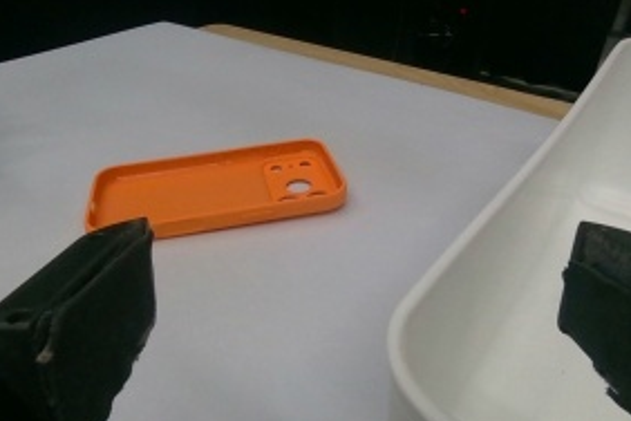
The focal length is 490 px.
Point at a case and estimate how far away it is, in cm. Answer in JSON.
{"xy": [215, 189], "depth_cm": 31.2}
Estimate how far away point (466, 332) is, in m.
0.17
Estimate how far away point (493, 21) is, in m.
1.82
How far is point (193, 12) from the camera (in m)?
1.42
